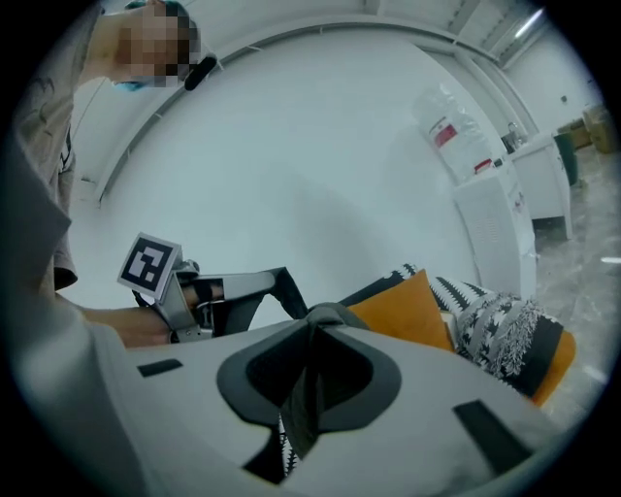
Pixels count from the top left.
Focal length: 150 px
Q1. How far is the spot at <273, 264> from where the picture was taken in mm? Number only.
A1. 700

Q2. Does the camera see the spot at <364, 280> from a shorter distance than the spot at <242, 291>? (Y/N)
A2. N.

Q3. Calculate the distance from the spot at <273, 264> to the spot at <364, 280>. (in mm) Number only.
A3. 446

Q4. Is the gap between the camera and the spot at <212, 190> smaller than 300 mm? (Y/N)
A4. N.

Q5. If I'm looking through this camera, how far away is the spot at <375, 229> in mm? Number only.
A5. 656

